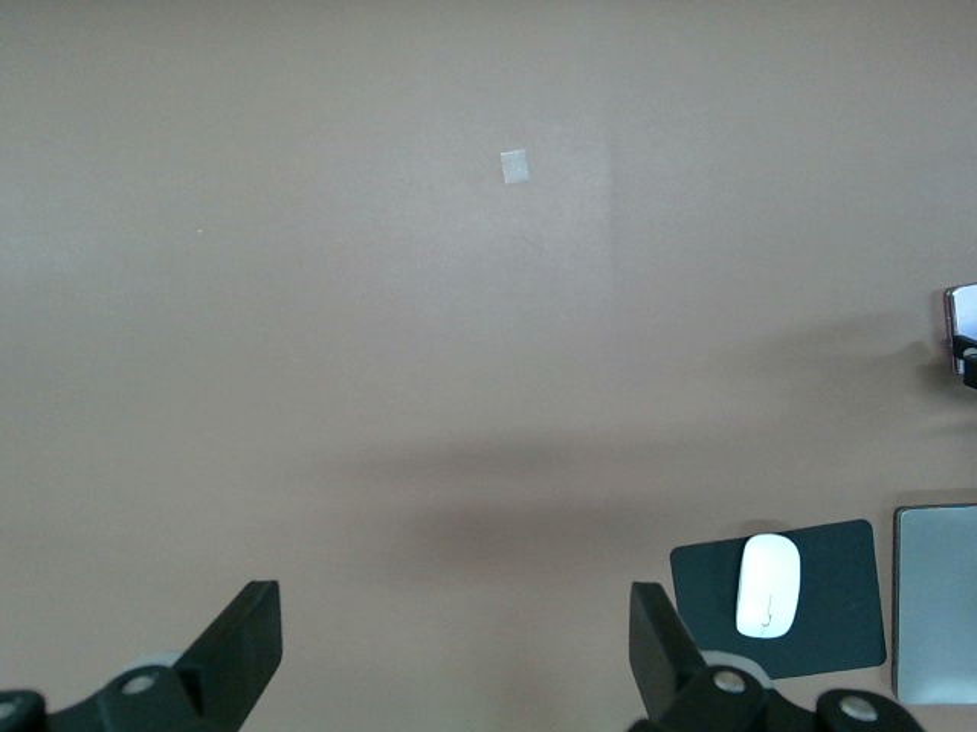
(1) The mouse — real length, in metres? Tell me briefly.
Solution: 0.112 m, roughly.
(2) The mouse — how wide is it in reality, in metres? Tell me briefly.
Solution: 0.061 m wide.
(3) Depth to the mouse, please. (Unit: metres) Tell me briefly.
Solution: The mouse sits about 0.599 m away.
